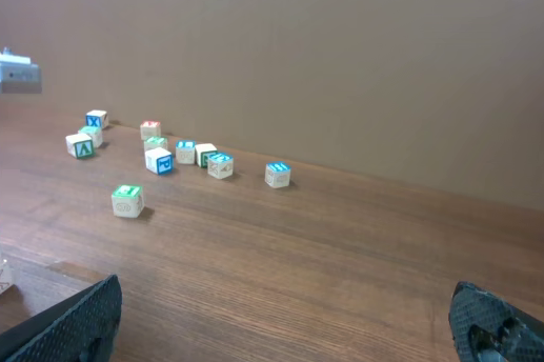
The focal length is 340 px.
the plain pale wooden cube @ (126, 196) forward distance from tips along the gripper's axis - 0.300 m
lateral gap from the fingertips to the plain pale wooden cube @ (126, 196) - 0.201 m left
